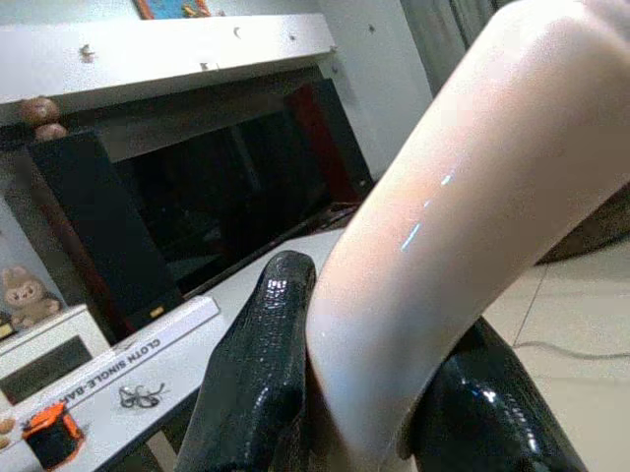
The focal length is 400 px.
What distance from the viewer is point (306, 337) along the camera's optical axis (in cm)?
6.5

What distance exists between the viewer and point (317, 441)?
6.4 cm

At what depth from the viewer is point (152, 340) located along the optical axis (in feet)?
3.281

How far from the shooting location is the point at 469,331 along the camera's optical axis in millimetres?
63

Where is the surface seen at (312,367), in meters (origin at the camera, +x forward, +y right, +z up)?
(0.063, 0.000, -0.022)

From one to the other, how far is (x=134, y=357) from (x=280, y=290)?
1.052 meters

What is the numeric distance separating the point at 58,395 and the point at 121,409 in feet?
0.732

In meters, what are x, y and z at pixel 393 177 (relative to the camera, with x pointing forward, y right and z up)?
(0.061, 0.012, 0.008)

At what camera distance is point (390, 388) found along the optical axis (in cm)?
6.0

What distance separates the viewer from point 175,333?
1021 mm

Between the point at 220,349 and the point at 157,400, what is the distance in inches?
32.29

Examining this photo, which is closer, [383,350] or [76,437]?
[383,350]

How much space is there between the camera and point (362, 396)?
0.060 metres

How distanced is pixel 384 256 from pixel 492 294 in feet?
0.056

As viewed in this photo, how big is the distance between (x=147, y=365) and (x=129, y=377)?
0.046m

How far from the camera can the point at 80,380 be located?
36.63 inches

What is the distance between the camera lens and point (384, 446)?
0.062 metres

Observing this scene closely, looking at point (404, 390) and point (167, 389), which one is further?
point (167, 389)

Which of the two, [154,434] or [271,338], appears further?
[154,434]

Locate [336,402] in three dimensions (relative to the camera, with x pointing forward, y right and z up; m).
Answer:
(0.061, 0.003, -0.026)
